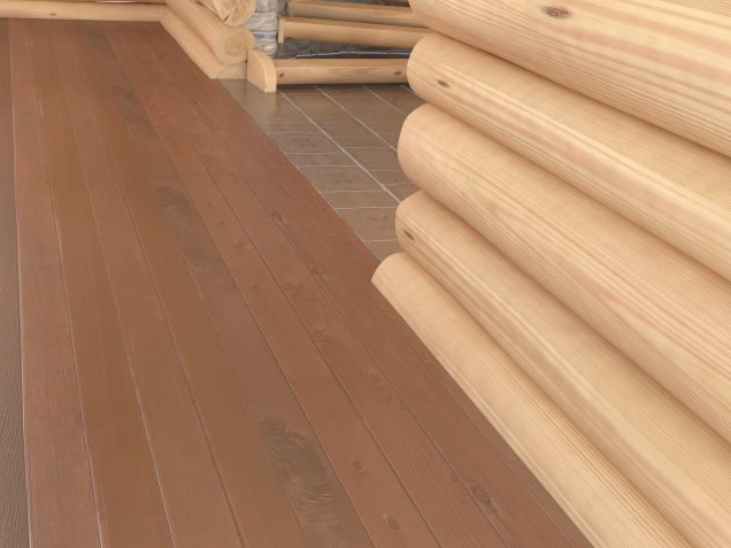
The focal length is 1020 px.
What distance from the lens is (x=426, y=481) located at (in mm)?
3324

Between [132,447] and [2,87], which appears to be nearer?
[132,447]

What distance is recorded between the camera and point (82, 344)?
3.98 metres

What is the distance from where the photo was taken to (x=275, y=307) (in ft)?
14.6

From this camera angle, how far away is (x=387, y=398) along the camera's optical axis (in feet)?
12.5

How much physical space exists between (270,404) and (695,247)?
5.37 ft

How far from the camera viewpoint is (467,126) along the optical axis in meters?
4.16

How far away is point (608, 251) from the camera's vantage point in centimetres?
311

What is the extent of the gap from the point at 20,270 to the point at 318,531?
2.25 metres

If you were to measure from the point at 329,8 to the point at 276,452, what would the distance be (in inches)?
269

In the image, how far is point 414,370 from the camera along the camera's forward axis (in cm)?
403

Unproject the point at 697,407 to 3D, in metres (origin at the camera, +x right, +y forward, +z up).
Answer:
(0.87, 2.74, -0.35)

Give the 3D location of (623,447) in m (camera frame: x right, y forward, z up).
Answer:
(0.75, 3.05, -0.51)

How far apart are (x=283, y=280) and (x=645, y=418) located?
2.14 m

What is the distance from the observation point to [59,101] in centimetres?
755

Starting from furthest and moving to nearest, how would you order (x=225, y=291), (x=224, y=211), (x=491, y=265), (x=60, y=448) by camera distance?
(x=224, y=211) > (x=225, y=291) > (x=491, y=265) > (x=60, y=448)

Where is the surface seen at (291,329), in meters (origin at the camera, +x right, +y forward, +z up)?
(-0.31, 4.28, -0.23)

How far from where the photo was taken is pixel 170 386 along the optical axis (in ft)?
12.3

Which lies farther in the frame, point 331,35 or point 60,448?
point 331,35

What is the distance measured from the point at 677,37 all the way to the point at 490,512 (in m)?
1.51

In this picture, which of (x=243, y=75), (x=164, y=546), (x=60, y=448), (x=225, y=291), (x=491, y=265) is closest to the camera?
(x=164, y=546)

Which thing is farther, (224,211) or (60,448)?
(224,211)

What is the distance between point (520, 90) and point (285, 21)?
5.70 metres
